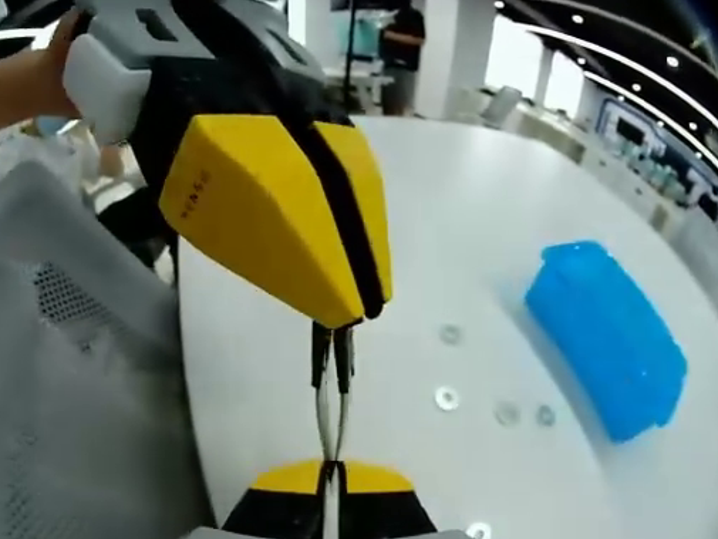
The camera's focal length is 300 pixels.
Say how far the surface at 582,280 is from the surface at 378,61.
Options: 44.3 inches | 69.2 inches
69.2 inches
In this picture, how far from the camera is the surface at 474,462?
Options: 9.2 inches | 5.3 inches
5.3 inches
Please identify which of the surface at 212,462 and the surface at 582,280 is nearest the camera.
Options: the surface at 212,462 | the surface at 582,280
the surface at 212,462
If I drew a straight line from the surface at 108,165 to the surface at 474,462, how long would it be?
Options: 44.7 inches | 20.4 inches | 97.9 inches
44.7 inches
